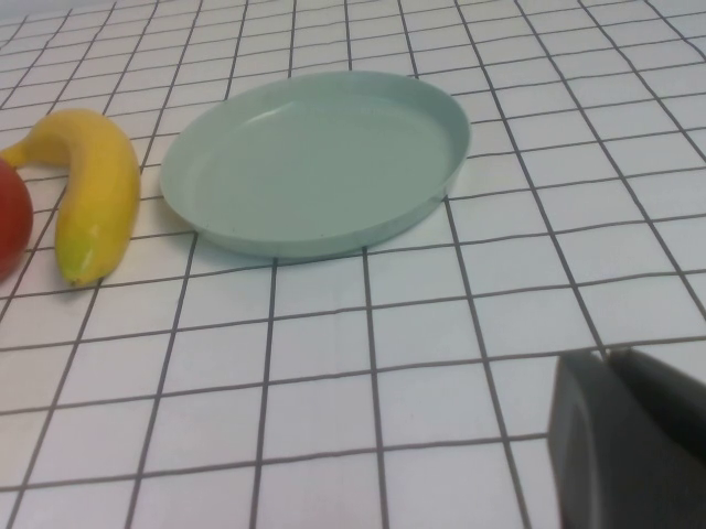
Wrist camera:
Depth of the green plate at (314, 160) minus depth of the spot at (137, 290)? I need it in centimeters.
5.9 cm
Find the banana. Give the pixel, then the depth in centimeters.
(95, 191), 34.6 cm
